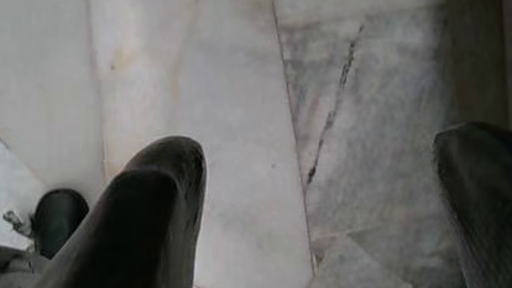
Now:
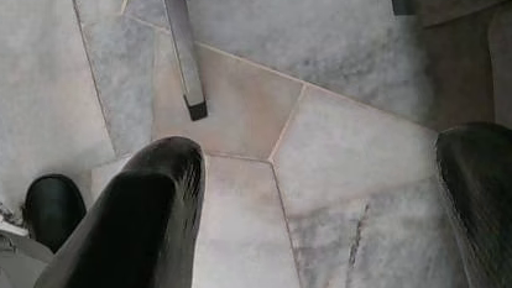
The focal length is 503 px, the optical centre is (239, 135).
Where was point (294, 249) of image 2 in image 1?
[285, 61]
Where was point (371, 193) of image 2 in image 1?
[366, 14]
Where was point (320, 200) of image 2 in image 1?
[314, 15]
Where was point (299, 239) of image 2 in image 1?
[290, 51]
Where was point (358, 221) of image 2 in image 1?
[351, 41]
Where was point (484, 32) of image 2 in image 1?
out of view
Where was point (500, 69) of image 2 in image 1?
out of view
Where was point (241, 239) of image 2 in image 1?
[232, 44]
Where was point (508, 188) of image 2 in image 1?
on the gripper
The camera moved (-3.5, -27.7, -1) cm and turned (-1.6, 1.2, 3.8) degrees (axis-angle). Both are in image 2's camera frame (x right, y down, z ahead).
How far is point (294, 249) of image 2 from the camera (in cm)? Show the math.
Same point in image 1: (285, 61)
Lens distortion: small
Without the rotation = (285, 61) rotated by (1.6, -1.2, -3.8) degrees = (269, 44)
Shift in y = 44 - 249 = -205 px
Pixels from centre = 44 - 135 = -91 px
Depth = (focal length · move down - pixels from centre · move ahead) / shift = (503 · (-27.7) - (-91) · (-1)) / (-205) = (-13933.1 - 91) / (-205) = -14024.1 / (-205) = 68.4 cm
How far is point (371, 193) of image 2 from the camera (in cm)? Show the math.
Same point in image 1: (366, 14)
Lens distortion: small
Without the rotation = (366, 14) rotated by (1.6, -1.2, -3.8) degrees = (347, -8)
Shift in y = -8 - 193 = -201 px
Pixels from centre = -8 - 135 = -143 px
Depth = (focal length · move down - pixels from centre · move ahead) / shift = (503 · (-27.7) - (-143) · (-1)) / (-201) = (-13933.1 - 143) / (-201) = -14076.1 / (-201) = 70.0 cm
